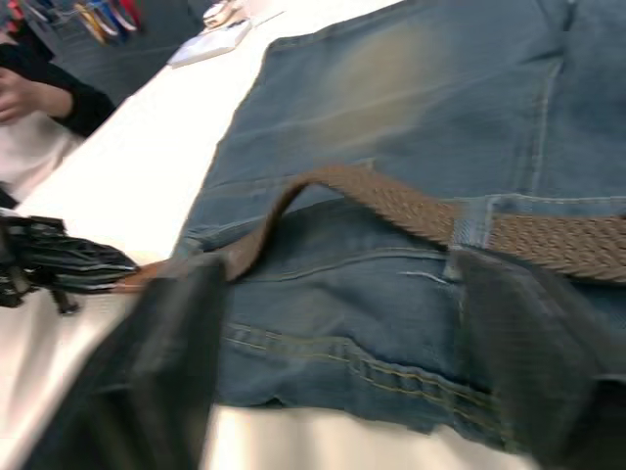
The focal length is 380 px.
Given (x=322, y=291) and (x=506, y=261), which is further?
(x=322, y=291)

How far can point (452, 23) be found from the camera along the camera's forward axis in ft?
1.033

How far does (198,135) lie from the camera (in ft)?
1.412

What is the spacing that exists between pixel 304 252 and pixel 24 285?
0.169 meters

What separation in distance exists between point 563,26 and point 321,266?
0.219 m

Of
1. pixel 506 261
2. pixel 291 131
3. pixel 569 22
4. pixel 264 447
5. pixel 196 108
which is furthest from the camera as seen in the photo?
pixel 196 108

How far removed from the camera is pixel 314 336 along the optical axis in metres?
0.167

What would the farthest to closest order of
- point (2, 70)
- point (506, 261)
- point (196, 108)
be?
1. point (2, 70)
2. point (196, 108)
3. point (506, 261)

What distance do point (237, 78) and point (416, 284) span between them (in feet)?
1.359

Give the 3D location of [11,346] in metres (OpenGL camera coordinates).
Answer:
(-0.276, -0.104, -0.343)

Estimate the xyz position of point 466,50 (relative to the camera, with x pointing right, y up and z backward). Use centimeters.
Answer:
(11.3, 13.4, -28.1)

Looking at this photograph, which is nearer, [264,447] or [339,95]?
[264,447]

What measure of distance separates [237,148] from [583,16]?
272mm

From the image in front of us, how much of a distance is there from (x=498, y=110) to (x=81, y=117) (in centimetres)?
100.7

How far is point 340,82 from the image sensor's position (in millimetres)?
341

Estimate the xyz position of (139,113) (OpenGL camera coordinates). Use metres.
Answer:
(-0.268, 0.181, -0.580)

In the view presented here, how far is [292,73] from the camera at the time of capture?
393 millimetres

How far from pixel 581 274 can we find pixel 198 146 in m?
0.372

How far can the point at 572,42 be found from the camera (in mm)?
228

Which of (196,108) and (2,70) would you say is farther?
(2,70)

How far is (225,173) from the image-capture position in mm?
334

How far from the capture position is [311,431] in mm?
165

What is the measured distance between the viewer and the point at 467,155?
0.702 feet
